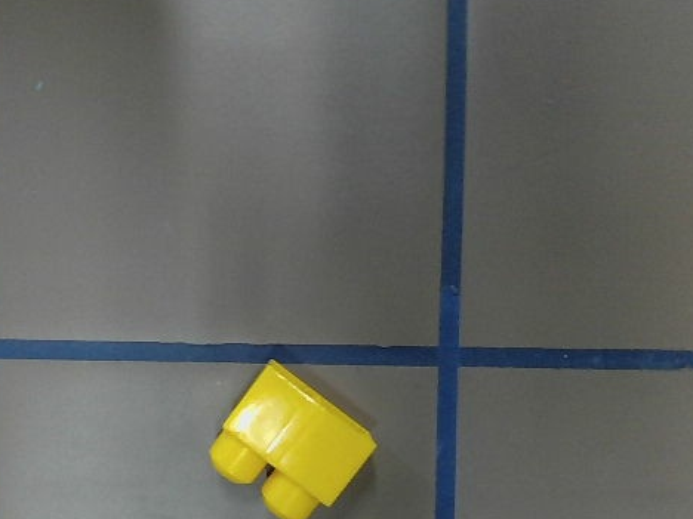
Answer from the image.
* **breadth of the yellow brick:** 63 millimetres
